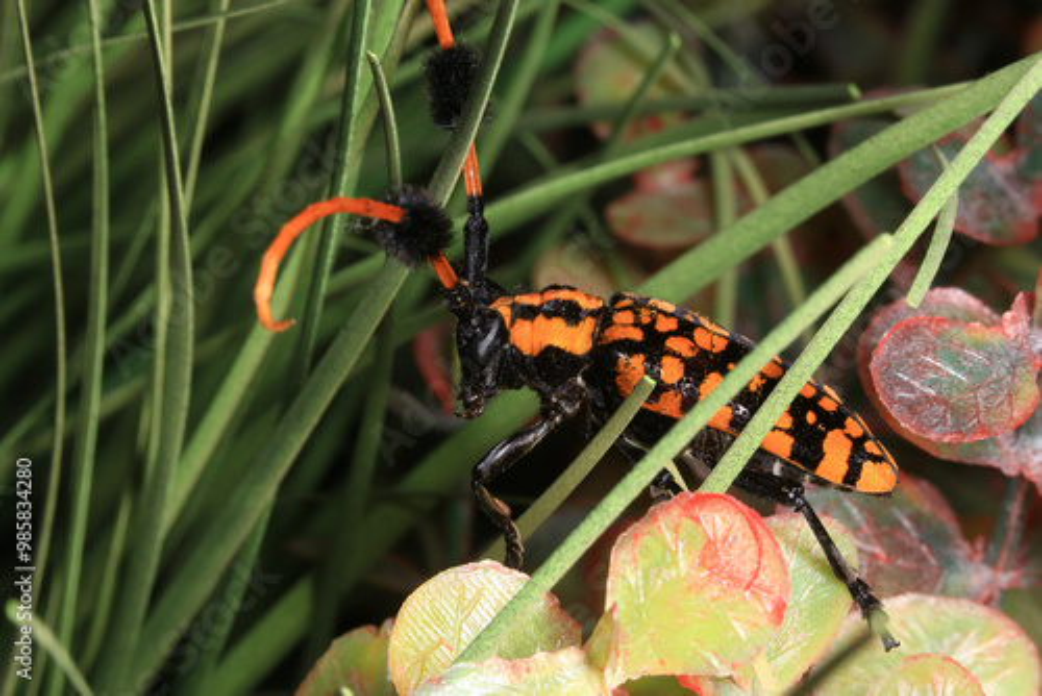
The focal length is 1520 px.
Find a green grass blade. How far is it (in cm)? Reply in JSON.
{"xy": [830, 184], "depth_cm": 9.6}
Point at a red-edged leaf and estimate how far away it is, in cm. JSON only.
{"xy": [690, 590], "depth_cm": 7.3}
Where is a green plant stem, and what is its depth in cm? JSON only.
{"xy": [934, 246], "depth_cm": 8.3}
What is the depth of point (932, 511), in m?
0.10
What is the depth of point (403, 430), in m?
0.13
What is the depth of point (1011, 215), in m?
0.10
